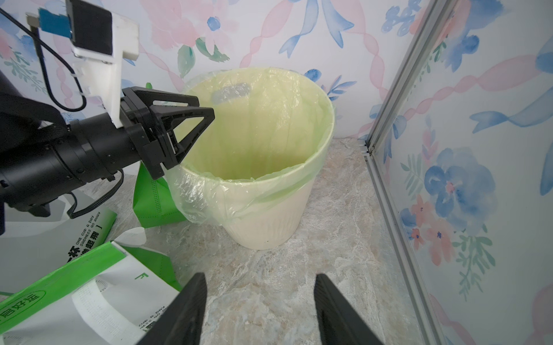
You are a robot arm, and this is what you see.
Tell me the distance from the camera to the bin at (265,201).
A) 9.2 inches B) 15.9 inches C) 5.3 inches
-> A
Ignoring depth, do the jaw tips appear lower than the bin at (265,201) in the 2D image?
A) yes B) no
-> A
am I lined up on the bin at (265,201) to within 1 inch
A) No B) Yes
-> A
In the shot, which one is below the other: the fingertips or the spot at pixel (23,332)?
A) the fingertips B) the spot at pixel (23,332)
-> B
